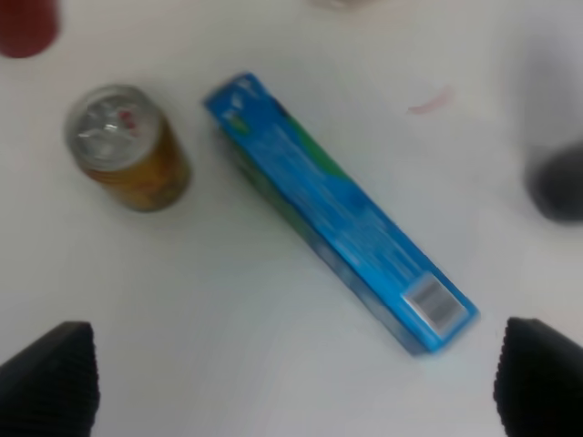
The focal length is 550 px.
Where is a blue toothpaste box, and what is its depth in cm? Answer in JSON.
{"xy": [337, 209], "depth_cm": 36.6}
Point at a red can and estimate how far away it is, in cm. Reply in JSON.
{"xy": [27, 22], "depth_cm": 43.2}
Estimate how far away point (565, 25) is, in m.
0.466
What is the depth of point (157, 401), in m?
0.386
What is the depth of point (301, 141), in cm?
38.0
